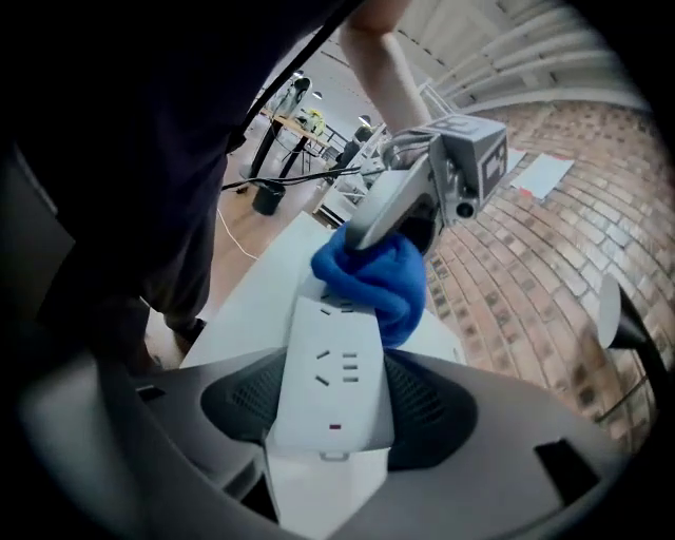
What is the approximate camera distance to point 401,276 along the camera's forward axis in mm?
101

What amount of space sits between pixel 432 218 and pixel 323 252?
0.118 meters

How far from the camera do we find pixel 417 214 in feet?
0.491

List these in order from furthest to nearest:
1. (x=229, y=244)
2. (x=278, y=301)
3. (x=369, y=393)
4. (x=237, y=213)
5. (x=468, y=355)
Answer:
(x=237, y=213), (x=229, y=244), (x=468, y=355), (x=278, y=301), (x=369, y=393)

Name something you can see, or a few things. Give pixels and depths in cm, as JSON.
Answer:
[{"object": "power strip", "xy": [328, 359], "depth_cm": 8.4}]

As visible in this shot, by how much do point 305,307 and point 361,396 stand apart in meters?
0.067

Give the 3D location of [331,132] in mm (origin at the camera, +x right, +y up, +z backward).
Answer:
(-108, 3230, -3142)

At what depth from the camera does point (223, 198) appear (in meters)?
1.091

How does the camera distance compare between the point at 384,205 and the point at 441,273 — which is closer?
the point at 384,205

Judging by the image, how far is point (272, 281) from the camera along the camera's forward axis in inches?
5.73

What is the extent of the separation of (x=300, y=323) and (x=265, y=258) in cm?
8.4

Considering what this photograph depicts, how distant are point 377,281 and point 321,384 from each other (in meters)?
0.070

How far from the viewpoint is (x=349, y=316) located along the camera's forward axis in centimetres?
10.5

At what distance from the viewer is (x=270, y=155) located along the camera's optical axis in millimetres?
2150

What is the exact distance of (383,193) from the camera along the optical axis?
4.00 inches

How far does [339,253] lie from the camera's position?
0.362 feet

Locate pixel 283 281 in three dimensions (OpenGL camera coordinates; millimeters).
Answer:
(-53, -14, -154)

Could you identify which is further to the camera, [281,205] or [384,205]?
[281,205]
